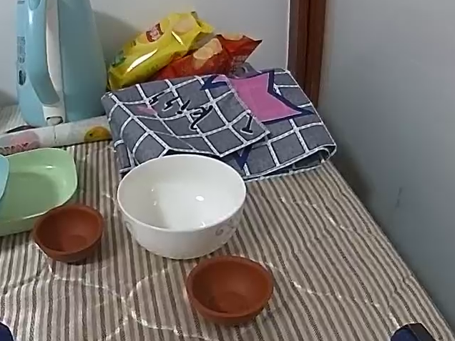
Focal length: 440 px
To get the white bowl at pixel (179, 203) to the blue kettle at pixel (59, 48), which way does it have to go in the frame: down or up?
up
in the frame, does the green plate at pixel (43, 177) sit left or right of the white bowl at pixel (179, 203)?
left
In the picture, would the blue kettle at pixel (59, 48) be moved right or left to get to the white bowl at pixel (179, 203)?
right
